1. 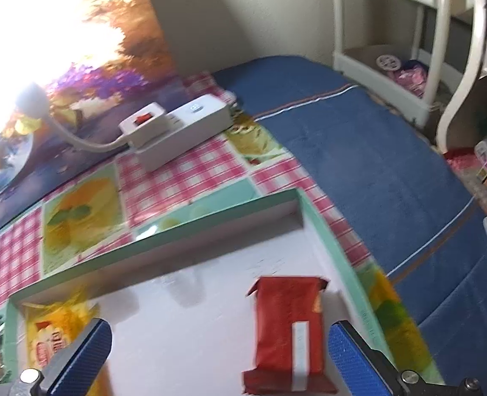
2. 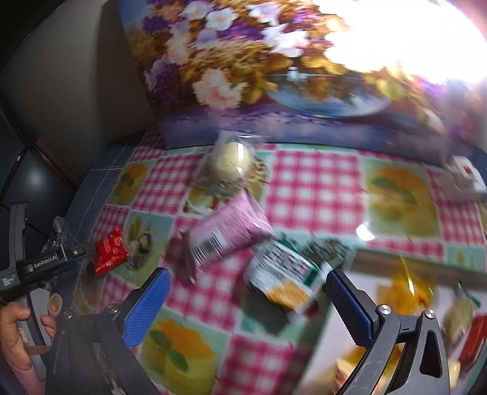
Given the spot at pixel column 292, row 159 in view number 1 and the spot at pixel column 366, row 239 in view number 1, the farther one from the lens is the spot at pixel column 292, row 159 in view number 1.
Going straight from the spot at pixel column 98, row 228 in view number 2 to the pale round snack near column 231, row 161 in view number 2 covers 33 centimetres.
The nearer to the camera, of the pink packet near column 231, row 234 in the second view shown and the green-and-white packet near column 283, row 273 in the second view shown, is the green-and-white packet.
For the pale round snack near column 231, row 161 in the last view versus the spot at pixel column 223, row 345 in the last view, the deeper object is the pale round snack near column 231, row 161 in the last view.
